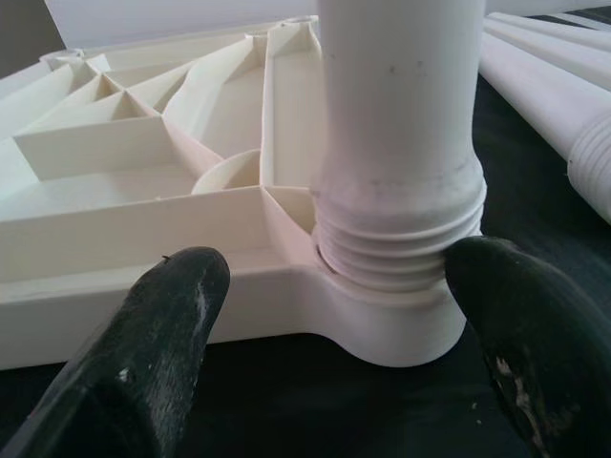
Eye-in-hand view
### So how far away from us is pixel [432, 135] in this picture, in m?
Roughly 0.080 m from the viewpoint.

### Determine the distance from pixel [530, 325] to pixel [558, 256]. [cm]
About 9.9 cm.

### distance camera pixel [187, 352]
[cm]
About 6.7 cm.

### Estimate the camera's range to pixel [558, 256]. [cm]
Estimated at 14.4 cm.

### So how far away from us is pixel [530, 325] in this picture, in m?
Close to 0.064 m.

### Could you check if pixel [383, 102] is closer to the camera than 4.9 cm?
nope

